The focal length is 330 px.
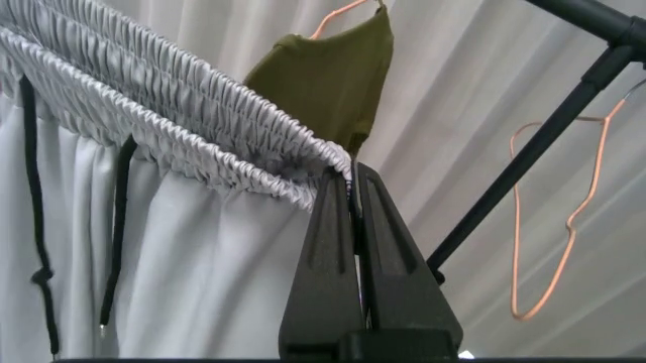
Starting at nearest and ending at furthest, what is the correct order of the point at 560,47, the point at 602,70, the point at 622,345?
1. the point at 602,70
2. the point at 560,47
3. the point at 622,345

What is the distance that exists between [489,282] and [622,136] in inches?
23.93

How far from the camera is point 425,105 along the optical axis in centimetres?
99.5

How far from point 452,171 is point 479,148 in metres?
0.109

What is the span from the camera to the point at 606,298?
1.023m

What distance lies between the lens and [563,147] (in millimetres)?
901

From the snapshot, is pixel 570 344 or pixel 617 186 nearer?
pixel 617 186

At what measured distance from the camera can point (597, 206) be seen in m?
0.920

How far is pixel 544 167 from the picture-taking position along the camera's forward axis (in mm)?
942

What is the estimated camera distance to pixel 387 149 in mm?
1101

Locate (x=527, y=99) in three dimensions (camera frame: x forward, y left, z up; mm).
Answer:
(888, -558, 223)

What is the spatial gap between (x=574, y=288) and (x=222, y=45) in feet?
4.697

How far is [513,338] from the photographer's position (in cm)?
120.8

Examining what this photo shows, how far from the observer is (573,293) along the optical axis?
1.052m

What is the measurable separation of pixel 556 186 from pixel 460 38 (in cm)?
51.3

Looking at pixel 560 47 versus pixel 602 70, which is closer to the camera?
pixel 602 70

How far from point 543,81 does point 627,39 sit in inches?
23.98

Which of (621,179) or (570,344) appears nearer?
(621,179)

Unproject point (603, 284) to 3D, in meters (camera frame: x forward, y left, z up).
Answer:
(1.009, -0.871, -0.323)

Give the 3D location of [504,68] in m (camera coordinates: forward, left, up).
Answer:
(0.872, -0.485, 0.303)

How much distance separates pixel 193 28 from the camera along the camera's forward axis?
45.14 inches

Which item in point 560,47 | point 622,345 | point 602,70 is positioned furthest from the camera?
point 622,345

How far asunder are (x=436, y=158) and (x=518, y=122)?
0.813 ft
